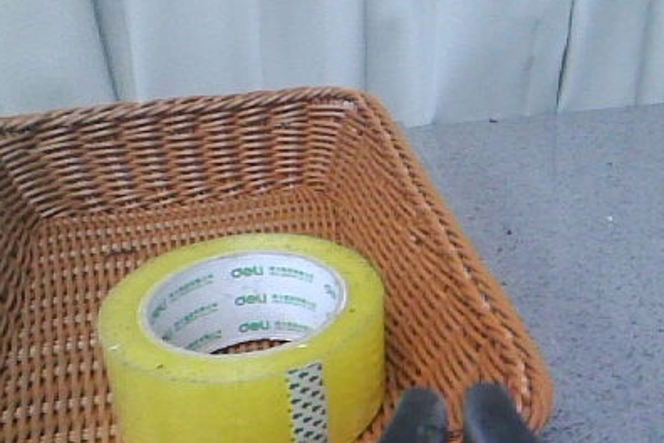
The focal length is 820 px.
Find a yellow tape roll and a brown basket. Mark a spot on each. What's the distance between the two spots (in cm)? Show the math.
Yellow tape roll: at (198, 410), depth ≈ 28.7 cm
Brown basket: at (41, 207), depth ≈ 48.2 cm
Offset across the image ≈ 17.0 cm
Depth offset = 48.2 − 28.7 = 19.5 cm
Distance = √(offset across the image² + depth offset²) = √(17.0² + 19.5²) = 25.9 cm
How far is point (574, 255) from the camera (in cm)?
49.4
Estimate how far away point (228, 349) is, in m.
0.36
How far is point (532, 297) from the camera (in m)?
0.45
